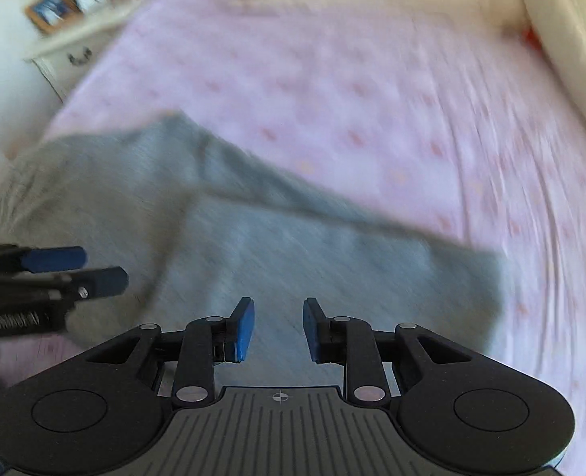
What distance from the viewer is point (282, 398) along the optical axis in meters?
0.06

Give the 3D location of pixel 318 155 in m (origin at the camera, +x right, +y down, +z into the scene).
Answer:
(0.025, -0.079, 0.279)

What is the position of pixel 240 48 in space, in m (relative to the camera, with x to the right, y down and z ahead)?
(-0.075, -0.278, 0.372)

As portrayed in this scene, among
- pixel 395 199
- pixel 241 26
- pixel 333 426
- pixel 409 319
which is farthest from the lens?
pixel 241 26

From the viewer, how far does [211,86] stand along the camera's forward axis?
1.089ft

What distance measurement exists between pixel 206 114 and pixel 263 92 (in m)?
0.07

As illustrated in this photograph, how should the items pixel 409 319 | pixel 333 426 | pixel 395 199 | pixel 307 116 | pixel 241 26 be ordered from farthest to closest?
pixel 241 26 > pixel 307 116 > pixel 395 199 > pixel 409 319 > pixel 333 426

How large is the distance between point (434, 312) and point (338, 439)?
0.20m

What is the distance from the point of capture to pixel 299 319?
0.22m

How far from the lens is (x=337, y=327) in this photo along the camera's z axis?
0.314 feet

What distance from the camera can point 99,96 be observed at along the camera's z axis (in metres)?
0.35

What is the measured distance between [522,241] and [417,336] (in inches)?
9.97

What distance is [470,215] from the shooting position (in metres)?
0.25

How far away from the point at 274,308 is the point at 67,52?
1.06 meters

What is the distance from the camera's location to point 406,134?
29.1 centimetres

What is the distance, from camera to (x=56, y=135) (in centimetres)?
33.8

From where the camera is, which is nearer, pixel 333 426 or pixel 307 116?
pixel 333 426

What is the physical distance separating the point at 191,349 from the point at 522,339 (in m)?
0.27

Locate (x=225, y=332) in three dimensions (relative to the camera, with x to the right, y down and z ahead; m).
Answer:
(-0.022, 0.031, 0.094)

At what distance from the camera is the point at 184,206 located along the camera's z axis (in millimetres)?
261

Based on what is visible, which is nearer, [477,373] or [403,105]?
[477,373]

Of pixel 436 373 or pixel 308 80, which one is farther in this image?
pixel 308 80

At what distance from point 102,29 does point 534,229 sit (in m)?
1.03
